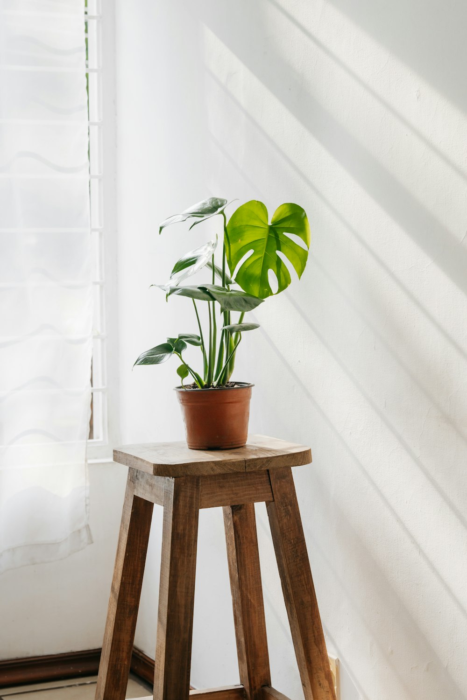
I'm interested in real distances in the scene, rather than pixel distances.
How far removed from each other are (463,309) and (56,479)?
127 cm

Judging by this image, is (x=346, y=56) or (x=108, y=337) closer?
(x=346, y=56)

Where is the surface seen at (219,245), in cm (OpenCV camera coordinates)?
(-3, -24, 162)

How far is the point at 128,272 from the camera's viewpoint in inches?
82.3

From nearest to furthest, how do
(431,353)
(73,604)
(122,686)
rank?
(431,353)
(122,686)
(73,604)

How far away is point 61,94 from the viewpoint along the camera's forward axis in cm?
189

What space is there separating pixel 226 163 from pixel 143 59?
574 mm

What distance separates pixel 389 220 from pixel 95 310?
1229mm

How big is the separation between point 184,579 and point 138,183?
1258mm

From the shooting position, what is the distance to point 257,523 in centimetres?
154

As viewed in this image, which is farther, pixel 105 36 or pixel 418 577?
pixel 105 36

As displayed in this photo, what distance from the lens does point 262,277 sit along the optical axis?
121 centimetres

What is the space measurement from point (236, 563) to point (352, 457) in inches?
12.5

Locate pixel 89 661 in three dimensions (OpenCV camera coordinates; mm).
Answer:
(-428, 925, 2057)

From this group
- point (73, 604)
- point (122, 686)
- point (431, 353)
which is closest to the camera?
point (431, 353)

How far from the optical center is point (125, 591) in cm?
128

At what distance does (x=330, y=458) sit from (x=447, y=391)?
12.8 inches

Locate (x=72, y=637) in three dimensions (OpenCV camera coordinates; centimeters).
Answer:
(-48, 86, 206)

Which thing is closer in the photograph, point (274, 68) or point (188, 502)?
point (188, 502)

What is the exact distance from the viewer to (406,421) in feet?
3.74

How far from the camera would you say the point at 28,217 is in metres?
1.89

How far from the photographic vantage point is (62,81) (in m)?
1.89

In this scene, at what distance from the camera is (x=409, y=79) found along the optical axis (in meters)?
1.12
